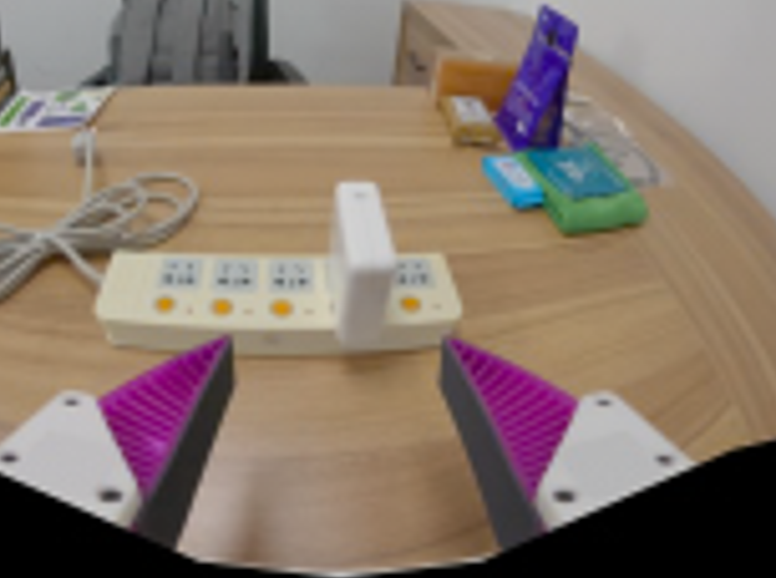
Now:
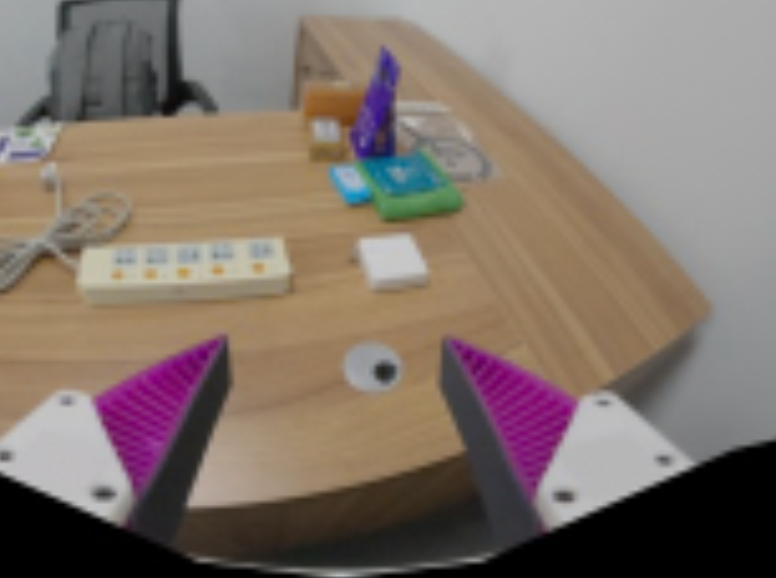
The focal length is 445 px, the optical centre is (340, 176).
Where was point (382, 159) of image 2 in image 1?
[548, 152]
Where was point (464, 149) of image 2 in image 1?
[625, 148]
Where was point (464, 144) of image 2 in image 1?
[623, 142]
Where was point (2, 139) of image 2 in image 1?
[36, 102]
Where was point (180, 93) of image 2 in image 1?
[266, 71]
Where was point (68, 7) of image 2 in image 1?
out of view
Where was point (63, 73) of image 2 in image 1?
[127, 40]
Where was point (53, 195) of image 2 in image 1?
[83, 171]
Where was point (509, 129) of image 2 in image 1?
[659, 130]
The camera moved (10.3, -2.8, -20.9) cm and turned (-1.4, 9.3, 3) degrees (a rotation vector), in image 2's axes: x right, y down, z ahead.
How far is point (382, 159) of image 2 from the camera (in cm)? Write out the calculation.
In image 1: (548, 152)
Lens distortion: too large to triangulate
Depth ≈ 76.9 cm
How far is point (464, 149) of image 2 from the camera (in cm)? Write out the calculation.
In image 1: (625, 148)
Lens distortion: too large to triangulate
Depth ≈ 89.1 cm
